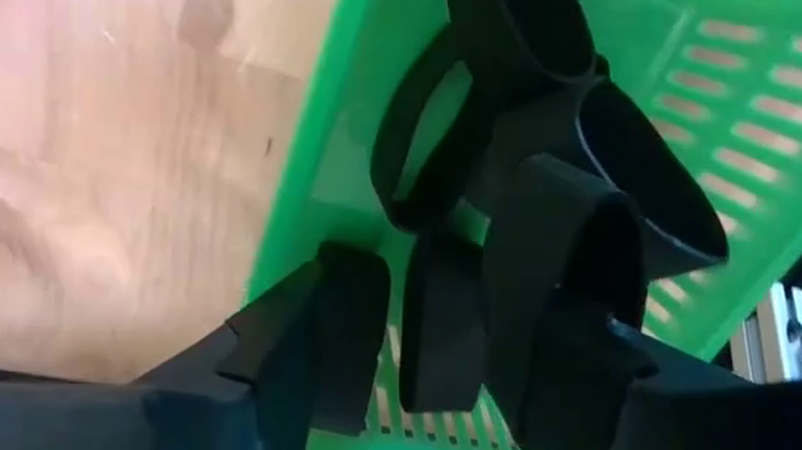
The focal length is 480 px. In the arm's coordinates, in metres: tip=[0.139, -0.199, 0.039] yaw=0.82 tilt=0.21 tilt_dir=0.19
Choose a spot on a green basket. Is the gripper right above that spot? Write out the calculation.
Green basket: pixel (703, 2)
Spot straight below the gripper: (373, 220)
Gap right in the image ≈ 0.085 m
Gap up in the image ≈ 0.057 m
Image right, in the arm's axes = (cos(yaw), sin(yaw)) = (cos(0.82), sin(0.82)) = (0.682, 0.731)
Image up, in the arm's axes = (-sin(yaw), cos(yaw)) = (-0.731, 0.682)
Move = gap right · image right + gap up · image up = 0.085 · (0.682, 0.731) + 0.057 · (-0.731, 0.682) = (0.016, 0.101) m
Target = tip + move = (0.139, -0.199) + (0.016, 0.101) = (0.155, -0.098) m
Distance to move = √(0.016² + 0.101²) = 0.102 m
Lined up (within 0.02 m)? 0.102 ≥ 0.02, so no
